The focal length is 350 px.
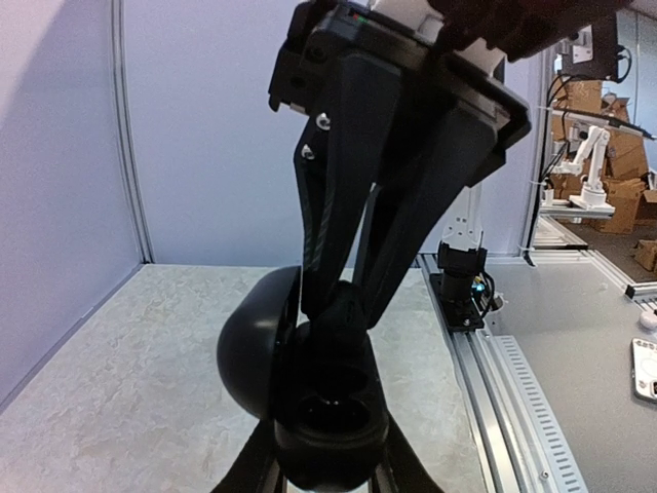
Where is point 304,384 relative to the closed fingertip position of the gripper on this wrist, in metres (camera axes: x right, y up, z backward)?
(-0.005, 0.020, 0.017)

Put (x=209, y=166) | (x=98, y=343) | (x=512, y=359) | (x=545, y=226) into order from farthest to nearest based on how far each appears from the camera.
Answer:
1. (x=545, y=226)
2. (x=209, y=166)
3. (x=98, y=343)
4. (x=512, y=359)

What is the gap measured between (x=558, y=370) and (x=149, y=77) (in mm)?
1049

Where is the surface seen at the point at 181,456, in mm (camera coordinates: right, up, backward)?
(-178, -264, -350)

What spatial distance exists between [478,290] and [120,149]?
0.90 metres

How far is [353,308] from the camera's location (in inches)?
3.91

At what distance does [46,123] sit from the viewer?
1.682 ft

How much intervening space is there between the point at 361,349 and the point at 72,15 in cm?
87.2

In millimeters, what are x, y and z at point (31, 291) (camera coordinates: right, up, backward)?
(-551, -93, -491)

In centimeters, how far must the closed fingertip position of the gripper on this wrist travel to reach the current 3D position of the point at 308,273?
4.5

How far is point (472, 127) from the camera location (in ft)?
0.34

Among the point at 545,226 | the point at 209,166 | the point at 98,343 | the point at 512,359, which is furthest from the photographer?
the point at 545,226

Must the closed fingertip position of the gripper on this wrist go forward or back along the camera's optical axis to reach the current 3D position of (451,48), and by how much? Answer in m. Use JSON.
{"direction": "forward", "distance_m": 0.017}

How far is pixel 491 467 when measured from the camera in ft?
1.05

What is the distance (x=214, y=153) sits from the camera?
0.79 metres

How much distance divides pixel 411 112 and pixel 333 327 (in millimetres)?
76

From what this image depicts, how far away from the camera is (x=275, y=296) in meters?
0.08

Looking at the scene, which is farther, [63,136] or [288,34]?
[63,136]

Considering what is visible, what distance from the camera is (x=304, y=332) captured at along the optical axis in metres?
0.10

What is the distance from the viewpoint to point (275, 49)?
2.255ft

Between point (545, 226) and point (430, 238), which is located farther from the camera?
point (545, 226)

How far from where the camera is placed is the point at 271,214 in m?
0.84

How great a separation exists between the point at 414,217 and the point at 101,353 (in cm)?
62.8

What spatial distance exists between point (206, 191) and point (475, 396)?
73.2 cm

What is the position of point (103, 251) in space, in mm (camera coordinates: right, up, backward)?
(-532, -22, -722)

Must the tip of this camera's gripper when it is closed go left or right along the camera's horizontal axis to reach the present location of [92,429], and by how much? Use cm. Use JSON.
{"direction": "left", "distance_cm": 32.6}
